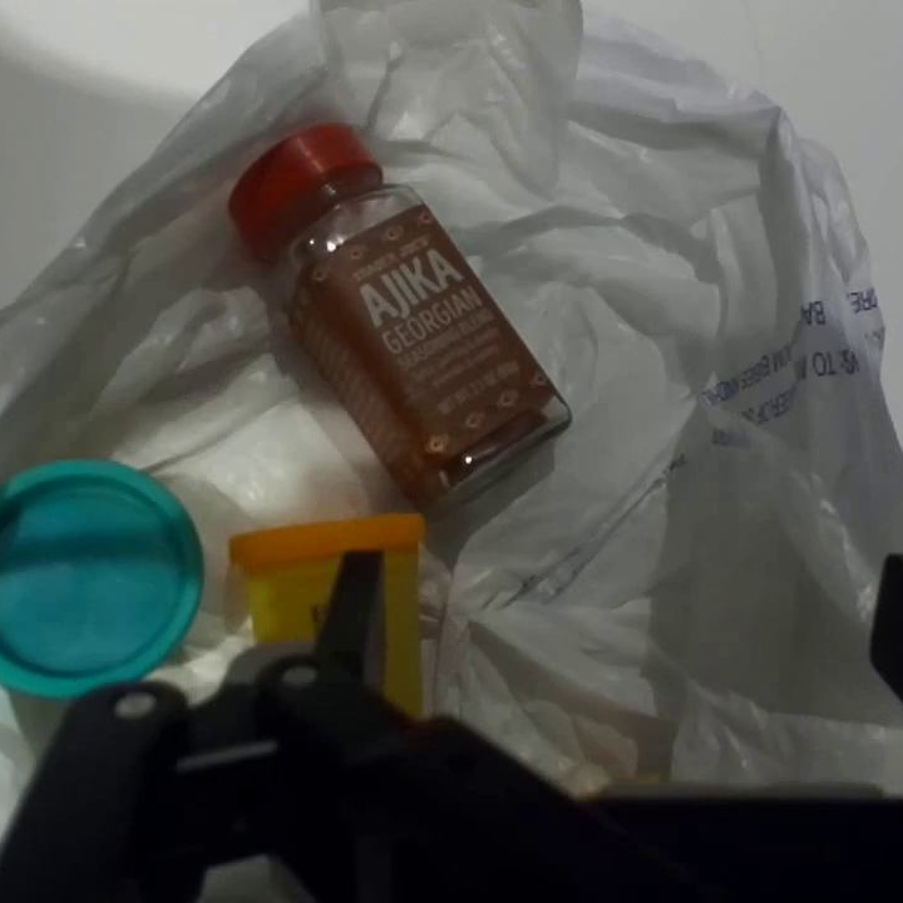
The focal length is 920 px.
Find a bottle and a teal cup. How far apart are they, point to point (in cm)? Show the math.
Bottle: pixel (420, 340), depth ≈ 23.3 cm
Teal cup: pixel (80, 577), depth ≈ 19.2 cm
Offset across the image ≈ 8.8 cm
Depth offset = 23.3 - 19.2 = 4.1 cm
Total distance = √(offset across the image² + depth offset²) = √(8.8² + 4.1²) = 9.7 cm
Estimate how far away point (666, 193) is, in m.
0.278
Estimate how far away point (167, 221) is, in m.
0.237
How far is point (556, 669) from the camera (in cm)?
25.2
